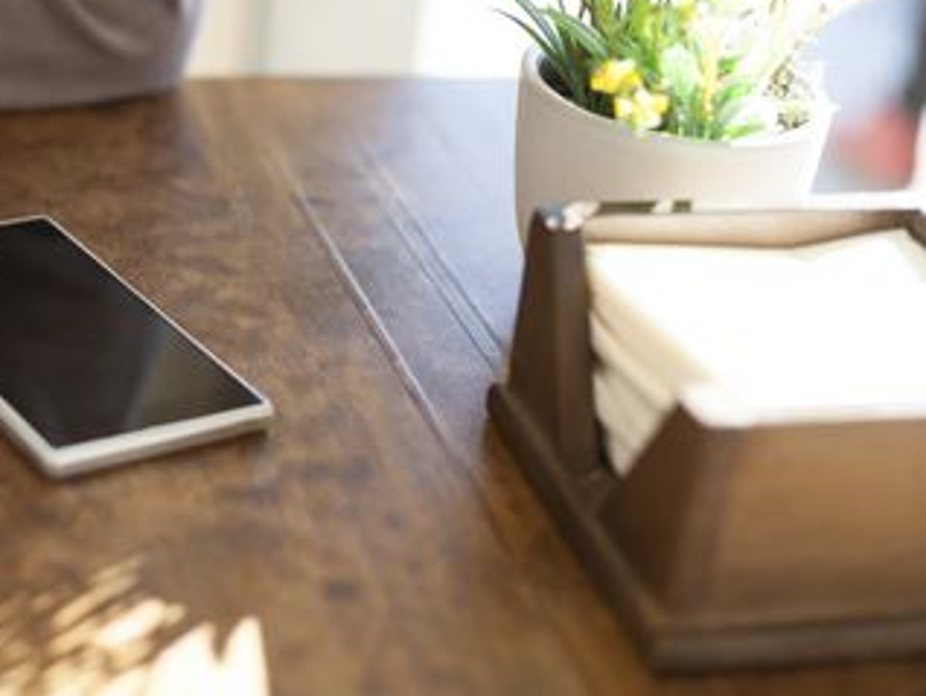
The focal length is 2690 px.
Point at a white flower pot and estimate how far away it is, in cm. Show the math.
Location: (650, 158)
Endpoints: (516, 147), (813, 173)
Size in pixels = √((813 - 516)² + (173 - 147)²) = 298 px
Physical size ≈ 9.8 cm
Distance = focal length × physical size / size in pixels = 2690 × 9.8 / 298 = 88.5 cm
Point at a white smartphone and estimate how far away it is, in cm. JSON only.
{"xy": [59, 348], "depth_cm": 87.2}
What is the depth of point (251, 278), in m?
0.952
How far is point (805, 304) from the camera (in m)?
0.812
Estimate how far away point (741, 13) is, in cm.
88.0
